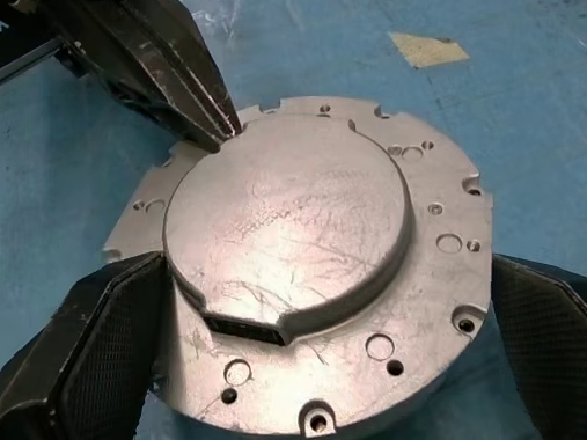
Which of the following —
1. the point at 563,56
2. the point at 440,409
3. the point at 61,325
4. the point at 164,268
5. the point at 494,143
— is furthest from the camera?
the point at 563,56

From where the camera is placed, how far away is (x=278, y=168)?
102 millimetres

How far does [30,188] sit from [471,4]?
208 millimetres

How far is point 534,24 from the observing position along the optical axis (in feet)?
0.657

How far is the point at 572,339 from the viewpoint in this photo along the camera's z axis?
2.85 inches

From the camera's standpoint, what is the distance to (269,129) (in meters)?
0.110

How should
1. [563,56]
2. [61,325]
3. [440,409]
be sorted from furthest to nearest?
[563,56], [440,409], [61,325]

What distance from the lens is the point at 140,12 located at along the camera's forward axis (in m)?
0.125

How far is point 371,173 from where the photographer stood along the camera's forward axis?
98mm

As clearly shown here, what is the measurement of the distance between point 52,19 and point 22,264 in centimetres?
8.2

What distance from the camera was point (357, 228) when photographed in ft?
0.294

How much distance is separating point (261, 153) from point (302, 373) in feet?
0.166

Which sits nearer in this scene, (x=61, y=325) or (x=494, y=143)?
(x=61, y=325)

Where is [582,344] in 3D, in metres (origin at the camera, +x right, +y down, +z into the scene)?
(0.044, 0.019, 0.070)

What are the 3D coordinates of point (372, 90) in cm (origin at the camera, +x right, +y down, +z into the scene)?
(3.2, -5.2, 18.6)

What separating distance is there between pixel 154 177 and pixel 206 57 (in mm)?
36

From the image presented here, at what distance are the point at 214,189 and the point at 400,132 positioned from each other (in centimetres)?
4.7

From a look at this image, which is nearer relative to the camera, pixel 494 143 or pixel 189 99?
pixel 189 99

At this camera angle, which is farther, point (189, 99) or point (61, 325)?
point (189, 99)

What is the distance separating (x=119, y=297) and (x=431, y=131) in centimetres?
8.0

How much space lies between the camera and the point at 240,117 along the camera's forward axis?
12.4 centimetres

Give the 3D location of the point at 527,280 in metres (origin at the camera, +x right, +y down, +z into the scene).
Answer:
(0.042, 0.011, 0.084)

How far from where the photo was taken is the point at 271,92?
0.191 metres
